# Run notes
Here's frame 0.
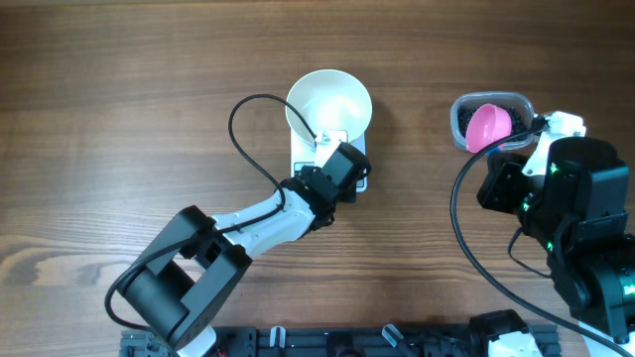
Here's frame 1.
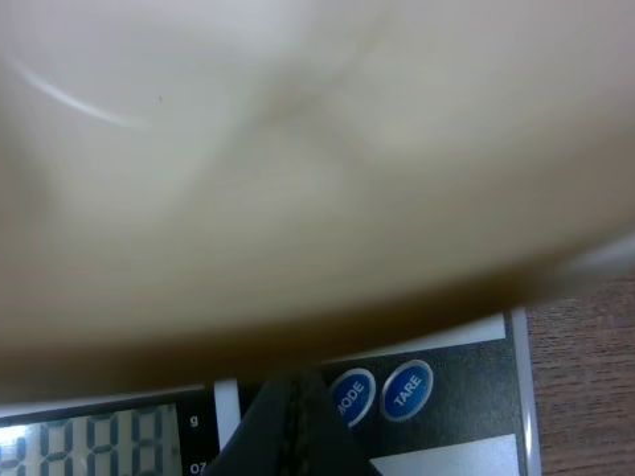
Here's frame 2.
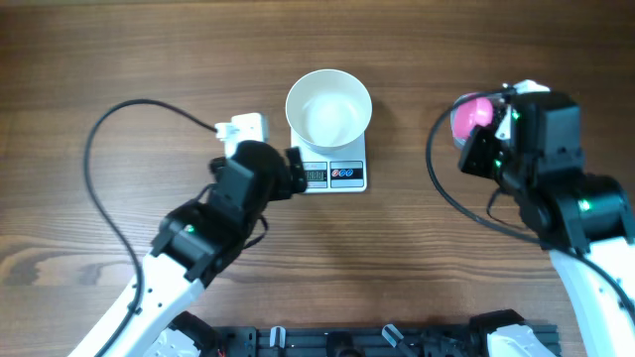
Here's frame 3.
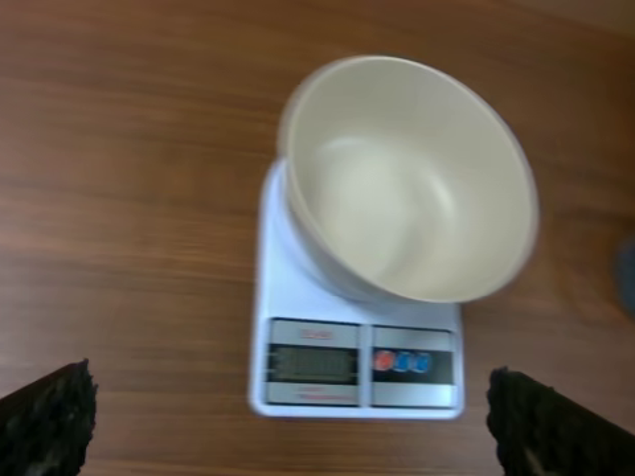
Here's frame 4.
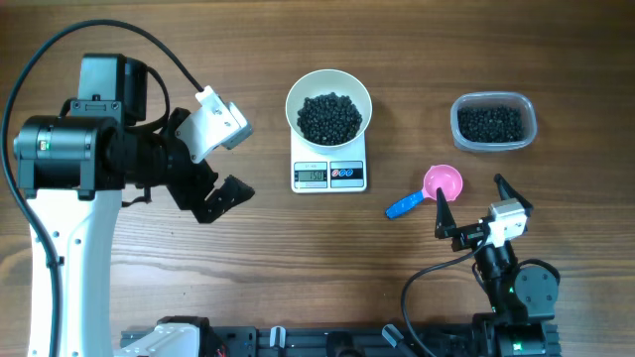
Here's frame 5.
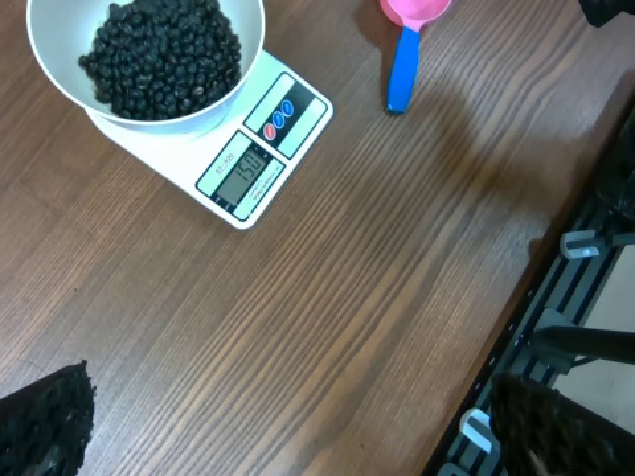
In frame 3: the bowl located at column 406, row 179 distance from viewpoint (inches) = 13
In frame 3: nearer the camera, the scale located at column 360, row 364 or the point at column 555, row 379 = scale located at column 360, row 364
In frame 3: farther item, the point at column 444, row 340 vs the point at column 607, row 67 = point at column 607, row 67
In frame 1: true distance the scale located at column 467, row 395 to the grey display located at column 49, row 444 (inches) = 4
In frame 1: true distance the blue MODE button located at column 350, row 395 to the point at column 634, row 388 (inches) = 4
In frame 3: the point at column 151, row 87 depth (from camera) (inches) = 14
